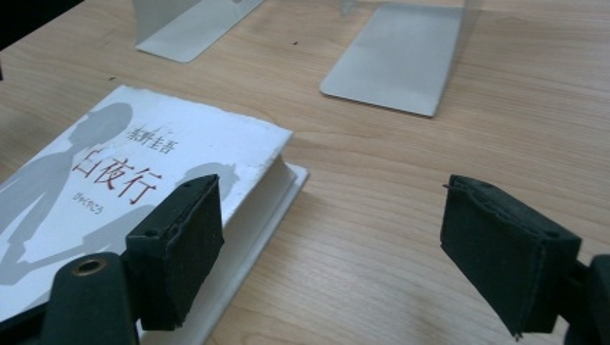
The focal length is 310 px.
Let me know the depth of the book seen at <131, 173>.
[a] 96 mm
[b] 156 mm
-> [b]
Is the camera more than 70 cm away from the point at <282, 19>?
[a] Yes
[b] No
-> [b]
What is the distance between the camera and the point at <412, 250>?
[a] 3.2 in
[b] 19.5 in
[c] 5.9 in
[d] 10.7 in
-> [c]
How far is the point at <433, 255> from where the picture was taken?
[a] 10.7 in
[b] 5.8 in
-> [b]
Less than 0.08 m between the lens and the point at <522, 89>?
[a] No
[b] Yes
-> [a]
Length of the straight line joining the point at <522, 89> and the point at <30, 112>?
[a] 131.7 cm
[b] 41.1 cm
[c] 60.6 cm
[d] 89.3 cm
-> [b]
